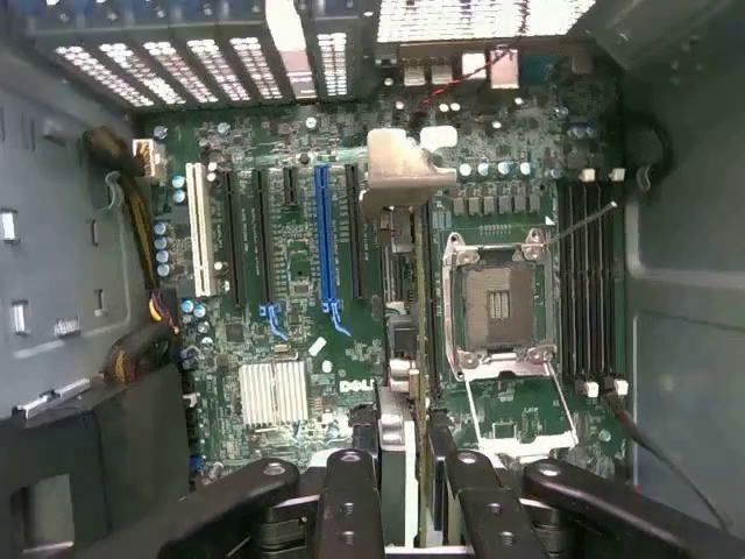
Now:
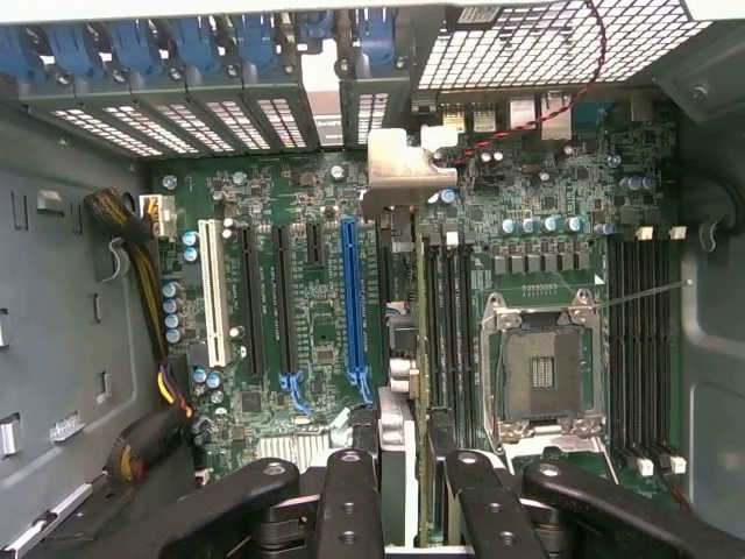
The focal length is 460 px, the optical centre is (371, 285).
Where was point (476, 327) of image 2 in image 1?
[438, 263]
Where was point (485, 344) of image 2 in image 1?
[447, 278]
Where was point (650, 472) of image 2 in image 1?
[595, 393]
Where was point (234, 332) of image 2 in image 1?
[218, 265]
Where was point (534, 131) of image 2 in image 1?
[485, 81]
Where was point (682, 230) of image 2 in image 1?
[621, 172]
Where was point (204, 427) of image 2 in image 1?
[191, 354]
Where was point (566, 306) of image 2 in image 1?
[519, 244]
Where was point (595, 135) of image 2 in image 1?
[544, 89]
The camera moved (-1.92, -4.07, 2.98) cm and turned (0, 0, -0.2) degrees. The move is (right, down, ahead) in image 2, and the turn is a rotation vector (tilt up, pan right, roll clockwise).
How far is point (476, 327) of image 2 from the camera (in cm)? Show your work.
Same point in image 1: (438, 263)
Lens distortion: small
With the camera's turn undone = (438, 263) rotated by (0, 0, 0.2) degrees = (438, 263)
Shift in y = 263 - 327 = -64 px
Pixels from centre = 263 - 285 = -22 px
Depth = (focal length · move down - pixels from centre · move ahead) / shift = (460 · (-4.07) - (-22) · 2.98) / (-64) = (-1872.2 - (-65.56)) / (-64) = -1806.64 / (-64) = 28.2 cm
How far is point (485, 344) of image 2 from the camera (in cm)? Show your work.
Same point in image 1: (447, 278)
Lens distortion: small
With the camera's turn undone = (447, 278) rotated by (0, 0, 0.2) degrees = (447, 278)
Shift in y = 278 - 344 = -66 px
Pixels from centre = 278 - 285 = -7 px
Depth = (focal length · move down - pixels from centre · move ahead) / shift = (460 · (-4.07) - (-7) · 2.98) / (-66) = (-1872.2 - (-20.86)) / (-66) = -1851.34 / (-66) = 28.1 cm
